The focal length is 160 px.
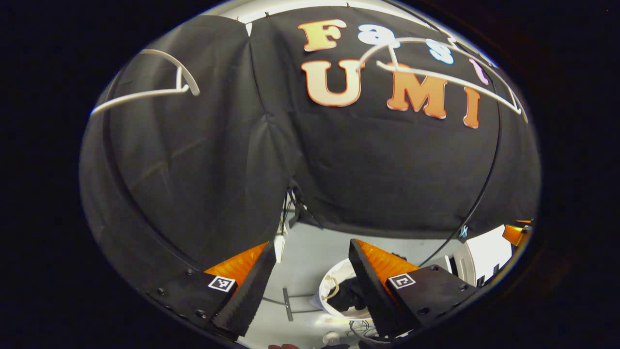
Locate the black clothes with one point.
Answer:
(350, 296)

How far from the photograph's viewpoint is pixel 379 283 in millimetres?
66

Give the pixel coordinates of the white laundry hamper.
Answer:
(321, 303)

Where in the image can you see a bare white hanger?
(160, 89)

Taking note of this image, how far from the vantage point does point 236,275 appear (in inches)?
3.04
